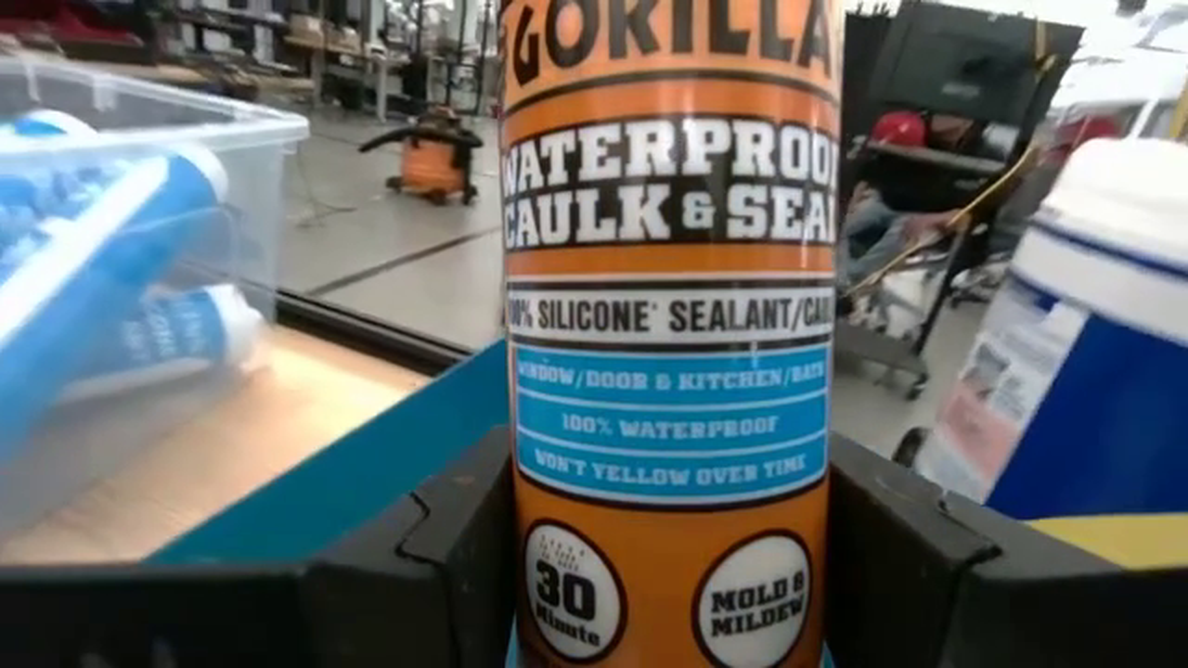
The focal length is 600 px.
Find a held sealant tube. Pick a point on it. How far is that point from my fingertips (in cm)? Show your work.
Where the fingertips would meet: pixel (655, 439), depth: about 10.9 cm
Held sealant tube: pixel (671, 353), depth: about 6.6 cm
Forward = object depth - fingertip depth = 6.6 - 10.9 = -4.3 cm
Right of the fingertips: about -0.2 cm
Down from the fingertips: about -1.7 cm
Total distance = sqrt(forward^2 + right^2 + down^2) = sqrt((-4.3)^2 + (-0.2)^2 + (-1.7)^2) = 4.6 cm
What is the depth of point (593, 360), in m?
0.069
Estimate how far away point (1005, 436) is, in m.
0.215
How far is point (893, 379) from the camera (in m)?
2.731
